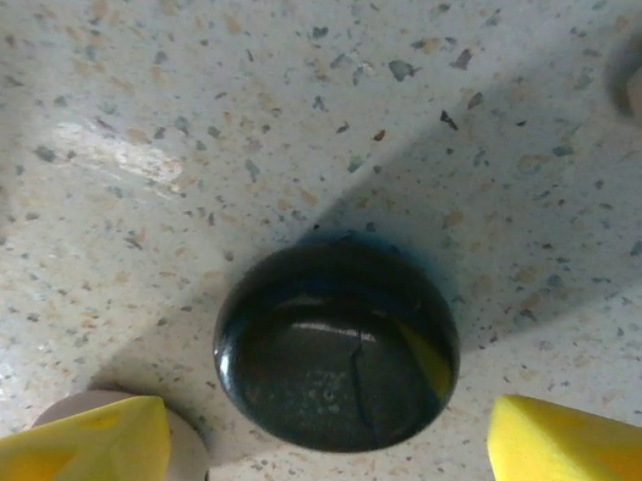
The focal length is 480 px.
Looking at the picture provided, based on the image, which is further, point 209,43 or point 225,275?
point 225,275

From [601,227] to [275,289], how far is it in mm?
62

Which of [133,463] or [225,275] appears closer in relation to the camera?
[133,463]

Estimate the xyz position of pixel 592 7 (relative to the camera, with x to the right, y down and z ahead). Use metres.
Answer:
(0.041, -0.035, 0.072)

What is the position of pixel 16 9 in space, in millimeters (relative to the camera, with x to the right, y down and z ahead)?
(-52, -40, 81)

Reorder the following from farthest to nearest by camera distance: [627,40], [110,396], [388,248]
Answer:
[110,396] > [388,248] > [627,40]

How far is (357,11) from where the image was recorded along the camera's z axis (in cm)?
7.6

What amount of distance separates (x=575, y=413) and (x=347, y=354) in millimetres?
39

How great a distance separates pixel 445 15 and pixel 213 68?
0.039 meters

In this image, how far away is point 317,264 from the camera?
3.49 inches

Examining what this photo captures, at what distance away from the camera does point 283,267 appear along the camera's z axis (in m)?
0.089

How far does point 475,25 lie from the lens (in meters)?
0.075

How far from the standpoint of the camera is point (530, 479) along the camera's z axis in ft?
0.249

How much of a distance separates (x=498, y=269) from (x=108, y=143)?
0.265 feet

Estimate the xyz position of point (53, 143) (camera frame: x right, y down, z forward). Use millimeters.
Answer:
(-53, -19, 93)

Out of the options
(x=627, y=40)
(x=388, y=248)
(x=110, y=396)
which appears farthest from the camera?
(x=110, y=396)

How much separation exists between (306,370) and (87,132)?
0.062 metres

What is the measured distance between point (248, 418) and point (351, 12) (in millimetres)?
79

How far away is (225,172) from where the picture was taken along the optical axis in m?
0.093

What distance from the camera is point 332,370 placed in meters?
0.089

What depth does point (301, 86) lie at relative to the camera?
0.271ft

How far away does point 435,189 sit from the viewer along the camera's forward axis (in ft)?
0.294

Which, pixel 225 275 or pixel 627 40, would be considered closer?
pixel 627 40
